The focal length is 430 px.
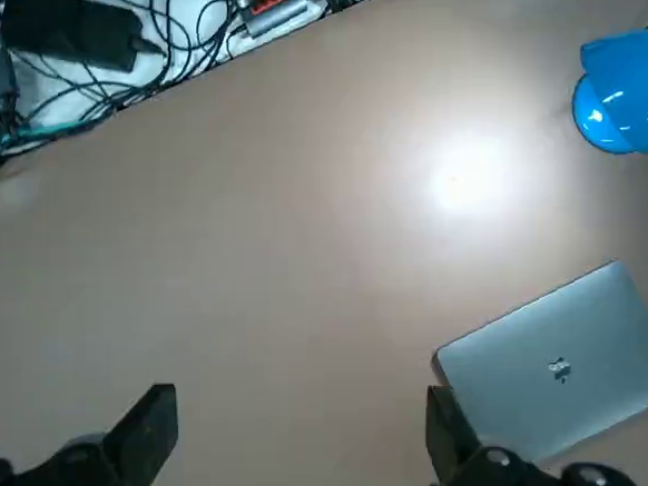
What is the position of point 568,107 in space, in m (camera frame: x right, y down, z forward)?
(0.358, -0.199, 0.631)

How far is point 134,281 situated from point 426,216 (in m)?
0.437

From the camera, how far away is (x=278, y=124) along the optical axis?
0.635 metres

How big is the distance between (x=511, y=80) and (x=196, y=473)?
0.737 m

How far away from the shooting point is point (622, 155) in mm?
627

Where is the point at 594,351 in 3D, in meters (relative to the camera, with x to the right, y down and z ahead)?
(0.385, 0.156, 0.605)

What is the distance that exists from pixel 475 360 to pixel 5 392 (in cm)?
68.7

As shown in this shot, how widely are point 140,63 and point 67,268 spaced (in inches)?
12.62

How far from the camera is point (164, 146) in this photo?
2.086ft

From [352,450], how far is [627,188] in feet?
1.823

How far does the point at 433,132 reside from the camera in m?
0.632

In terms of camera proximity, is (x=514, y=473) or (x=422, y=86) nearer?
(x=514, y=473)

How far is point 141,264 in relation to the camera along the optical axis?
0.631 m

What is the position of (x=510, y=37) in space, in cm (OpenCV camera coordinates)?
(27.4, -30.3, 63.5)

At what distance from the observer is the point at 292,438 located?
61.9cm

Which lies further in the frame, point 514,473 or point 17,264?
point 17,264

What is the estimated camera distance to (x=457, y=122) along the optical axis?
0.632 meters

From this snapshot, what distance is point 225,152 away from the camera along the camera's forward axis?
2.082 ft

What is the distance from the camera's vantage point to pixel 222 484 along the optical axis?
2.029 feet

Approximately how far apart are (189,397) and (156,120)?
0.409 m

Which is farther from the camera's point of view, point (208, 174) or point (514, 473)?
point (208, 174)
